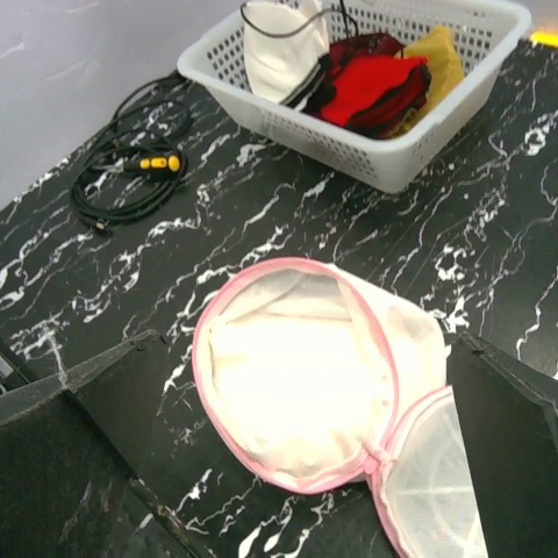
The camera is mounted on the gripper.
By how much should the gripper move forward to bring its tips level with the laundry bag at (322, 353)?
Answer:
14.1 cm
